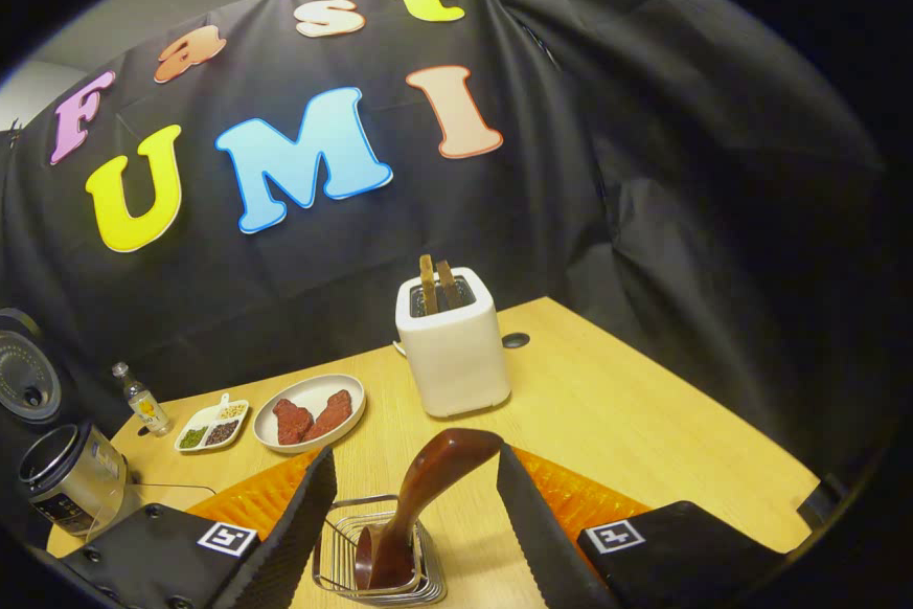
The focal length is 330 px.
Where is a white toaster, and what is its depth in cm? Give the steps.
Location: (453, 342)
Edges: (405, 354), (498, 331)
Apparent size = √((498 − 405)² + (354 − 331)²) = 96 px
True size ≈ 11.3 cm
Depth = focal length × true size ÷ apparent size = 330 × 11.3 ÷ 96 = 38.8 cm
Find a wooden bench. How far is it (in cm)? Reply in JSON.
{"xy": [643, 401], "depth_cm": 32.7}
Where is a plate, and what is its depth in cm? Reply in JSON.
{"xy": [313, 391], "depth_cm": 58.1}
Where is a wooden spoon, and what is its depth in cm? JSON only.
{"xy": [413, 499], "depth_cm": 13.3}
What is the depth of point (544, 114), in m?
0.657
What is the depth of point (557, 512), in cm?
8.2
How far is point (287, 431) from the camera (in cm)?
47.1
